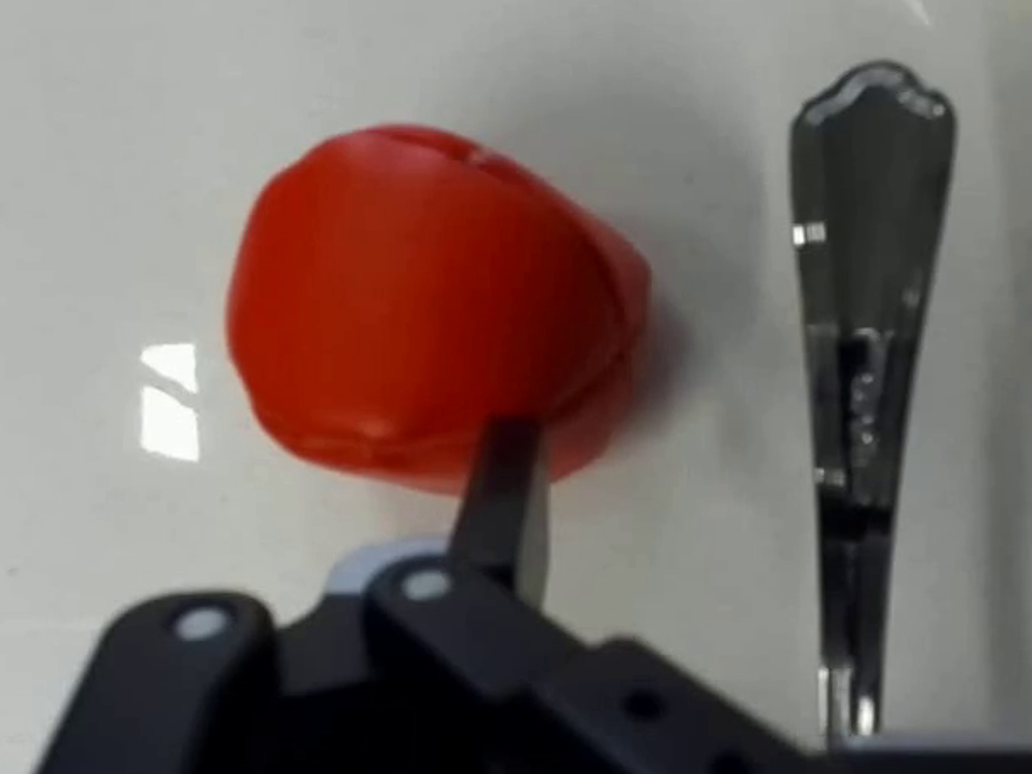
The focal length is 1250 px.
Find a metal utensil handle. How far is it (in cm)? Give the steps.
Position in the image: (872, 210)
Opposite edges: (819, 621), (881, 61)
Size in the image = sqrt((881 - 819)^2 + (621 - 61)^2) = 563 px
True size ≈ 7.2 cm
Depth = focal length * true size / size in the image = 1250 * 7.2 / 563 = 16.0 cm
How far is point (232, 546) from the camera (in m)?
0.215
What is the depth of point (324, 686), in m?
0.110
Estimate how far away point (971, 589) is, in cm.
19.3
